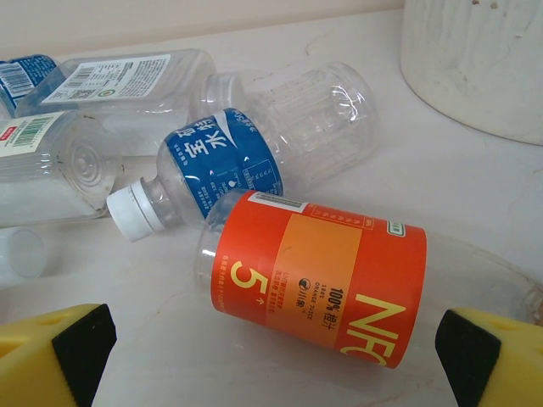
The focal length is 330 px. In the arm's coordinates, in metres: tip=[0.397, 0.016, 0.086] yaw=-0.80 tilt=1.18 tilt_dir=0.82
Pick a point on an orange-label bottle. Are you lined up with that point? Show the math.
Orange-label bottle: at (318, 284)
Where the gripper would land if lowered straight down: (294, 384)
Gap right in the image ≈ 0.014 m
Gap up in the image ≈ 0.020 m
Image right, in the arm's axes = (cos(yaw), sin(yaw)) = (cos(-0.80), sin(-0.80)) = (0.697, -0.717)
Image up, in the arm's axes = (-sin(yaw), cos(yaw)) = (0.717, 0.697)
Move = gap right × image right + gap up × image up = 0.014 × (0.697, -0.717) + 0.020 × (0.717, 0.697) = (0.024, 0.004) m
Target = tip + move = (0.397, 0.016) + (0.024, 0.004) = (0.421, 0.020) m
Distance to move = √(0.024² + 0.004²) = 0.024 m
Lined up (within 0.02 m)? 0.024 ≥ 0.02, so no
